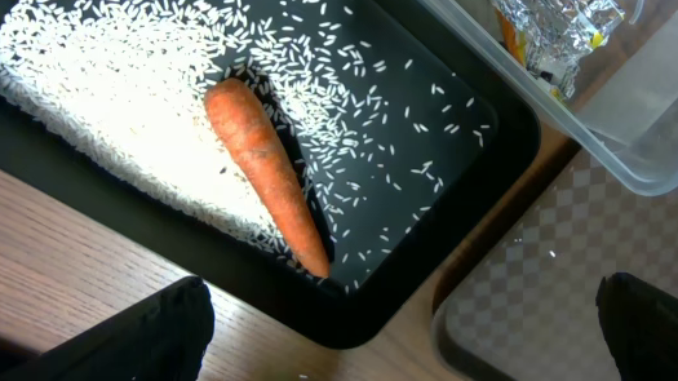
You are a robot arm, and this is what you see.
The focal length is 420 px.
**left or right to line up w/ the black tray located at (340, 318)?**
left

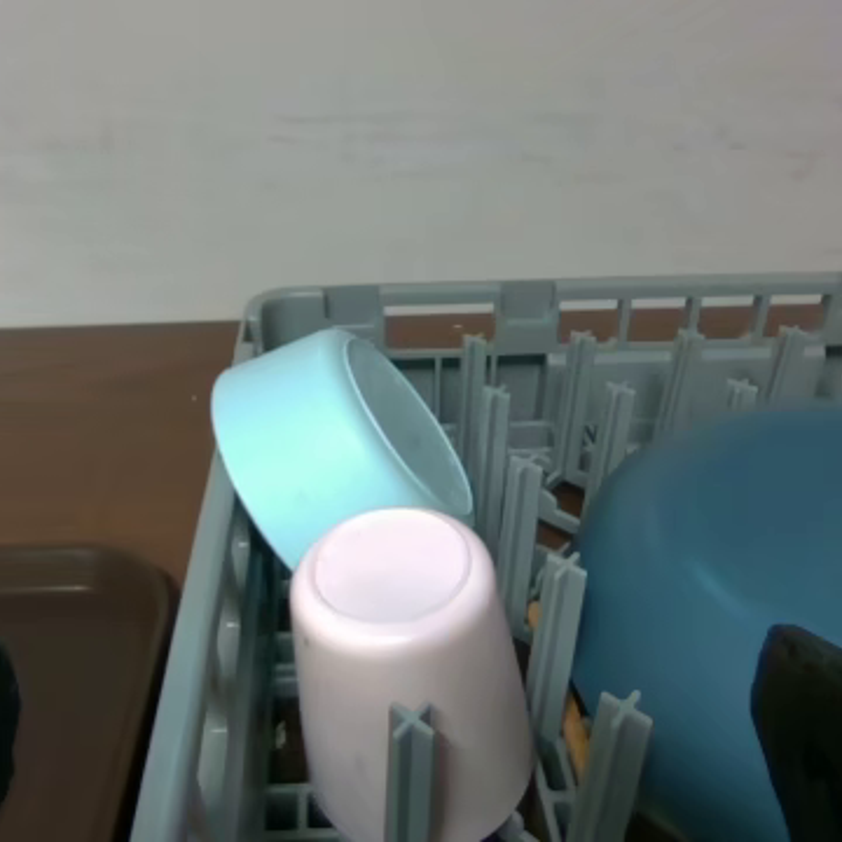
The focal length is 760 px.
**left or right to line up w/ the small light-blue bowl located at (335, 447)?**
left

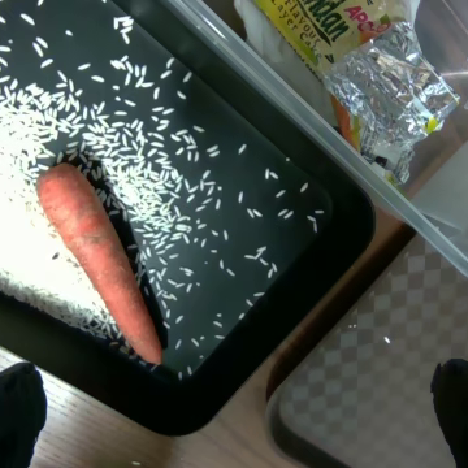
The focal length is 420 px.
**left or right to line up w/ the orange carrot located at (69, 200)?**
left

